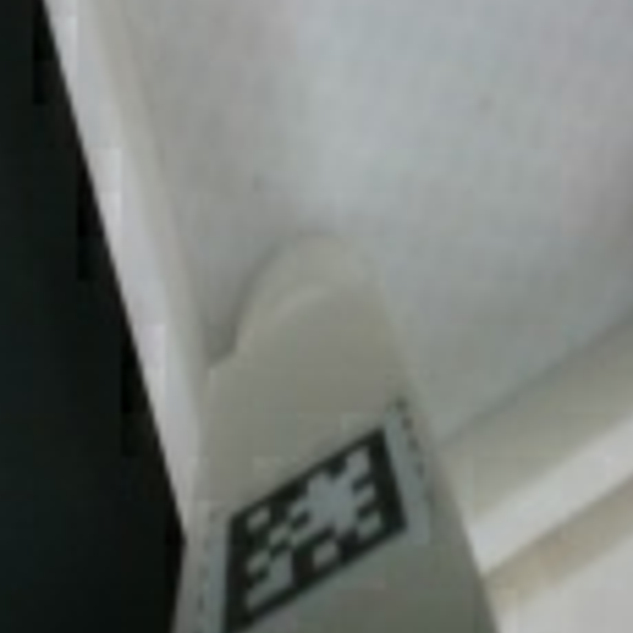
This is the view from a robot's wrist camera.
- depth of the surface at x=41, y=322
I need it in inches.
- Maybe 7.0 inches.
- From the camera, how far is the surface at x=167, y=366, in inches?
- I'd estimate 6.0 inches.
- Between the surface at x=2, y=118 and the surface at x=355, y=569, which is nearer the lens?
- The surface at x=355, y=569 is closest.
- What's the camera's distance to the surface at x=360, y=481, in inches?
- 3.6 inches.
- Tell me the distance from the camera to the surface at x=178, y=112. I need it in inches.
- Maybe 6.8 inches.
